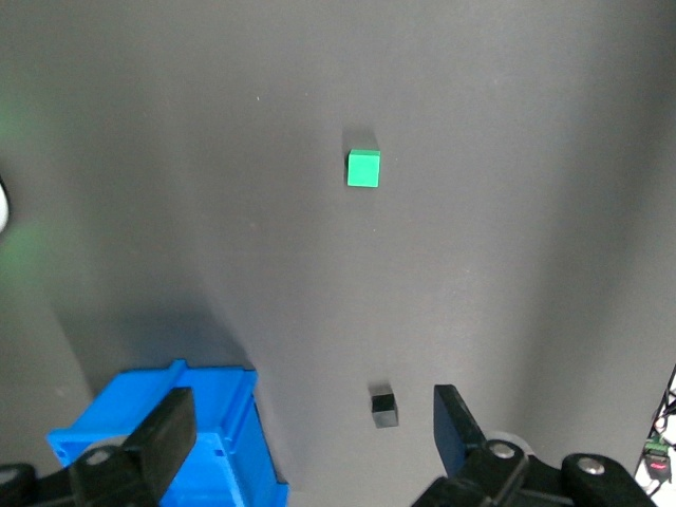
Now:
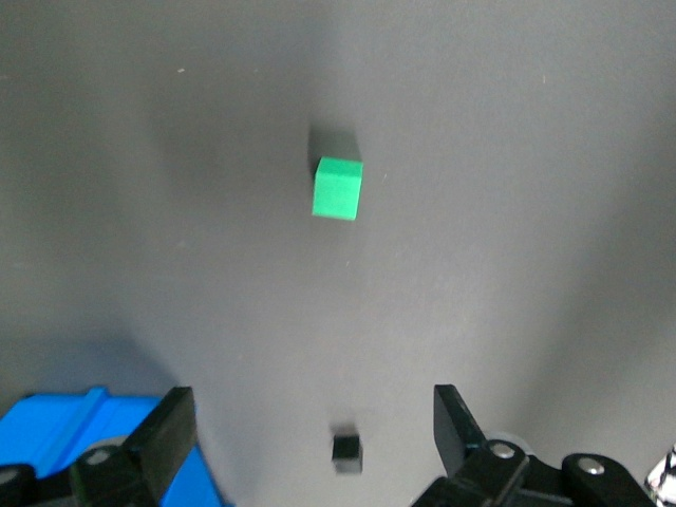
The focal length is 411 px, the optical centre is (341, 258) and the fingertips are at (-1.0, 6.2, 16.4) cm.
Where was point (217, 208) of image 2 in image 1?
[278, 192]
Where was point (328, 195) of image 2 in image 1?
[357, 170]
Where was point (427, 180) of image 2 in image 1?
[425, 160]
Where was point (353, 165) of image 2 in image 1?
[373, 151]
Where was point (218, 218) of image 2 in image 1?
[278, 199]
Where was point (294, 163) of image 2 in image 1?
[332, 155]
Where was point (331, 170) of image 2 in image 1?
[358, 153]
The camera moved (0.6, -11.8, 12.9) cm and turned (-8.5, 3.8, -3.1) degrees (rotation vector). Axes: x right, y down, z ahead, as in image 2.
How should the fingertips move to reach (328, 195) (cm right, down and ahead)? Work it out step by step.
In image 1: (357, 170)
Lens distortion: small
With the camera's turn undone = (357, 170) rotated by (8.5, -3.8, 3.1) degrees = (336, 104)
Disparity in y = 104 − 195 = -91 px
Pixels from centre = 104 − 258 = -154 px
Depth = (focal length × move down − pixels from centre × move ahead) / disparity = (411 × (-11.8) − (-154) × 12.9) / (-91) = (-4849.8 − (-1986.6)) / (-91) = -2863.2 / (-91) = 31.5 cm
Right of the camera = (x − centre x) × depth / focal length = (328 − 341) × 31.5 / 411 = -1.0 cm
Down from the camera = (y − centre y) × depth / focal length = (195 − 258) × 31.5 / 411 = -4.8 cm
From the fingertips = (right, down, depth) − fingertips = (-1.0, -4.8, 31.5) − (-1.0, 6.2, 16.4) = (0.0, -11.0, 15.1) cm
Between the fingers? no
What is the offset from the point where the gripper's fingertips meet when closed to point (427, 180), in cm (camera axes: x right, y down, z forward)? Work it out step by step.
In image 1: (425, 160)
Lens distortion: small
With the camera's turn undone = (425, 160) rotated by (8.5, -3.8, 3.1) degrees = (407, 99)
Disparity in y = 99 − 180 = -81 px
Pixels from centre = 99 − 258 = -159 px
Depth = (focal length × move down − pixels from centre × move ahead) / disparity = (411 × (-11.8) − (-159) × 12.9) / (-81) = (-4849.8 − (-2051.1)) / (-81) = -2798.7 / (-81) = 34.6 cm
Right of the camera = (x − centre x) × depth / focal length = (427 − 341) × 34.6 / 411 = 7.2 cm
Down from the camera = (y − centre y) × depth / focal length = (180 − 258) × 34.6 / 411 = -6.6 cm
From the fingertips = (right, down, depth) − fingertips = (7.2, -6.6, 34.6) − (-1.0, 6.2, 16.4) = (8.2, -12.8, 18.2) cm
Between the fingers? no
